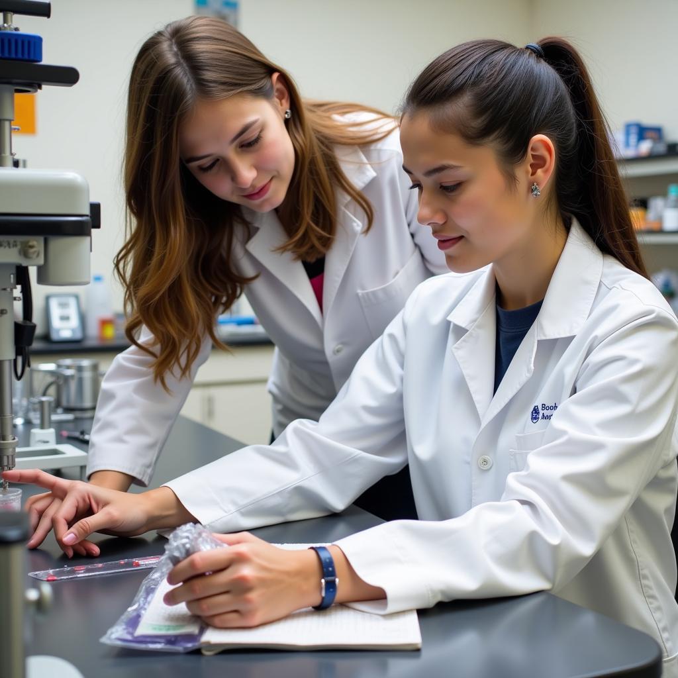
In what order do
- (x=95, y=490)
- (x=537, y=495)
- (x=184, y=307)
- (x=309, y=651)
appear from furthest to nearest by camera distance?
(x=184, y=307)
(x=95, y=490)
(x=537, y=495)
(x=309, y=651)

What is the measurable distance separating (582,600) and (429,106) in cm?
73

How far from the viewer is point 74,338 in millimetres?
3479

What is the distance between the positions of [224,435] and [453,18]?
10.3 ft

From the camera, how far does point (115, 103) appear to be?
3652mm

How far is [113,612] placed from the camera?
37.8 inches

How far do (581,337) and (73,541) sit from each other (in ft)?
2.47

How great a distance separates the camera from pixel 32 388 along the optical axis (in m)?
2.28

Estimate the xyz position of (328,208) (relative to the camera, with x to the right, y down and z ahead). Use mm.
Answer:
(-21, -263, 1703)

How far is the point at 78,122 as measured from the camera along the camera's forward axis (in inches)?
143

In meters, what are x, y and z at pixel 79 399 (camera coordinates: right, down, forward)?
(-0.70, 0.16, 2.27)

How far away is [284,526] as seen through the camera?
50.2 inches

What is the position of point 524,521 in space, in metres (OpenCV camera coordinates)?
(0.22, 0.21, 0.99)

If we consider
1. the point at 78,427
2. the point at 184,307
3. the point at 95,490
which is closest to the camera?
the point at 95,490

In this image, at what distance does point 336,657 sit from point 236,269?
1056 millimetres

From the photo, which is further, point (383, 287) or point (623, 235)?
point (383, 287)

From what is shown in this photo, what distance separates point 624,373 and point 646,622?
0.36 meters

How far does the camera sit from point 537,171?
4.05ft

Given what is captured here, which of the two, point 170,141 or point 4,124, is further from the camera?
point 170,141

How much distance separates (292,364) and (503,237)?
2.93 feet

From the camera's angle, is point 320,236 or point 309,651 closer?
point 309,651

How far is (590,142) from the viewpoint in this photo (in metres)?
1.32

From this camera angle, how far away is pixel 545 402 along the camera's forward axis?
3.89ft
